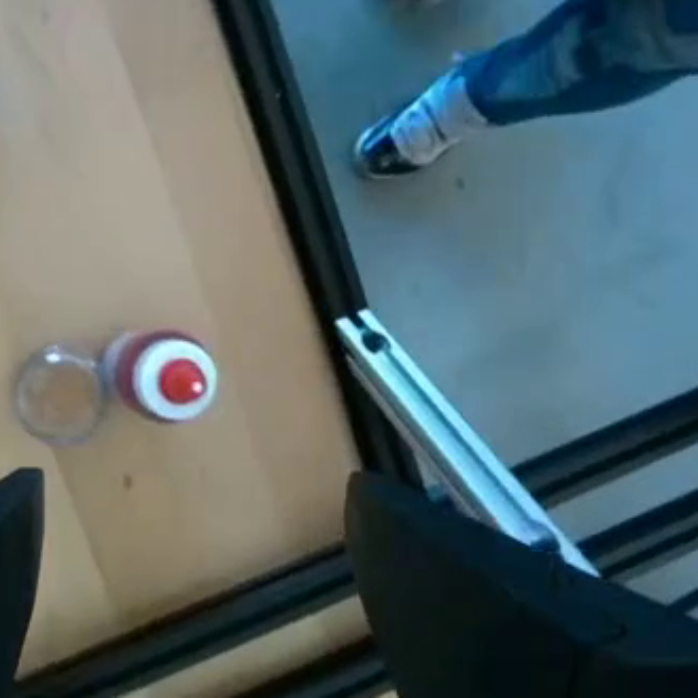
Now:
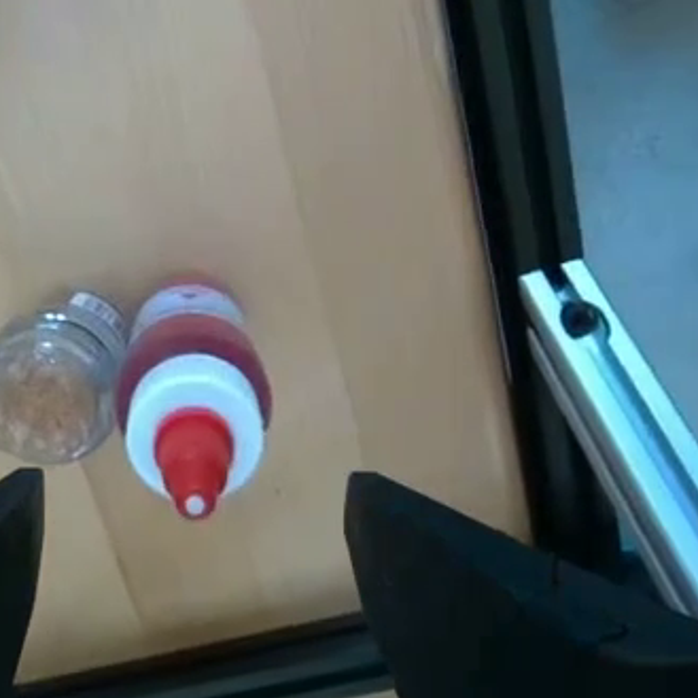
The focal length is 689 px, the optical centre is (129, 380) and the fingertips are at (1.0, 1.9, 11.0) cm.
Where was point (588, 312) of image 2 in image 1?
[379, 339]
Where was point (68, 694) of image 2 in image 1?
[56, 674]
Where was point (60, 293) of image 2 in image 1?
[47, 345]
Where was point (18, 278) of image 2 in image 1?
[16, 340]
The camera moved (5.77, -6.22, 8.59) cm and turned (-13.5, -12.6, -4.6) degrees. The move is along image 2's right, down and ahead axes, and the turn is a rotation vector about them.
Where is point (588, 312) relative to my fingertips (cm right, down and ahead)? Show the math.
Same point in image 1: (379, 339)
Lens distortion: small
Corrected for the turn = (379, 339) rotated by (13.5, 12.6, 4.6) degrees = (595, 186)
Parallax in y = 186 - 312 = -126 px
Pixels from centre = 186 - 380 = -194 px
Depth = (focal length * move down - pixels from centre * move ahead) / parallax = (689 * (-6.22) - (-194) * 8.59) / (-126) = (-4285.58 - (-1666.46)) / (-126) = -2619.12 / (-126) = 20.8 cm
Right of the camera: about 14.0 cm
Down from the camera: about -2.1 cm
Offset = (right, down, depth) - fingertips = (14.0, -2.1, 20.8) - (1.0, 1.9, 11.0) = (13.0, -4.0, 9.8) cm
Between the fingers? no
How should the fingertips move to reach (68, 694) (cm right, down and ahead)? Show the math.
Same point in image 1: (56, 674)
Lens distortion: small
Corrected for the turn = (56, 674) rotated by (13.5, 12.6, 4.6) degrees = (193, 496)
Parallax in y = 496 - 694 = -198 px
Pixels from centre = 496 - 380 = 116 px
Depth = (focal length * move down - pixels from centre * move ahead) / parallax = (689 * (-6.22) - 116 * 8.59) / (-198) = (-4285.58 - 996.44) / (-198) = -5282.02 / (-198) = 26.7 cm
Right of the camera = (x - centre x) * depth / focal length = (68 - 129) * 26.7 / 689 = -2.4 cm
Down from the camera = (y - centre y) * depth / focal length = (694 - 380) * 26.7 / 689 = 12.2 cm
Offset = (right, down, depth) - fingertips = (-2.4, 12.2, 26.7) - (1.0, 1.9, 11.0) = (-3.4, 10.3, 15.7) cm
Between the fingers? no
